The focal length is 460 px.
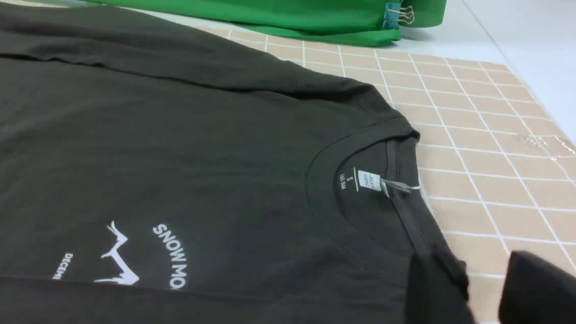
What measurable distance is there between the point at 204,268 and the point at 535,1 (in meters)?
0.893

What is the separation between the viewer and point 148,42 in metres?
0.511

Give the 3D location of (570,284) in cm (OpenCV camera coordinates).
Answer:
(5.7, 2.5, 9.1)

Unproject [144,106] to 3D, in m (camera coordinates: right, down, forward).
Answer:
(-0.137, -0.053, 0.449)

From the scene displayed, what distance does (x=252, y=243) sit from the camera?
1.057 ft

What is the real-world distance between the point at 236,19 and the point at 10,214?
1.291 ft

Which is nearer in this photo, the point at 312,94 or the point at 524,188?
the point at 524,188

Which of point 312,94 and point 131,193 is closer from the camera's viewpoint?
point 131,193

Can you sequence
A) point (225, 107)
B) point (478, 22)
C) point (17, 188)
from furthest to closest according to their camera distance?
1. point (478, 22)
2. point (225, 107)
3. point (17, 188)

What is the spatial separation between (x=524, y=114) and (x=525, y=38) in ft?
0.887

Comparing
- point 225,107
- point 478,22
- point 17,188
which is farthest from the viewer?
point 478,22

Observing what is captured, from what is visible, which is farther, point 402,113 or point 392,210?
point 402,113

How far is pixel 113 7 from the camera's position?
0.564 metres

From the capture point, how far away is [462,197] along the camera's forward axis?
38.6 centimetres

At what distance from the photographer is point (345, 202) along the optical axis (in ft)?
1.197

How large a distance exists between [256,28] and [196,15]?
80mm

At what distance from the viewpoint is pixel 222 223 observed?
1.099 ft

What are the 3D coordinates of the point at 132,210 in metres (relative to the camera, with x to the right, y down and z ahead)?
(-0.111, 0.035, 0.336)

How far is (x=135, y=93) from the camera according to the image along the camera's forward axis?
46.6cm

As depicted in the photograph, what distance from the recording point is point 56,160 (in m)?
0.371

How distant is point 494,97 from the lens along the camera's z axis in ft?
1.774

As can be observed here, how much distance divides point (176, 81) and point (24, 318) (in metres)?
0.290

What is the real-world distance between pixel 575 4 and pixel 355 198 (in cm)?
83.4
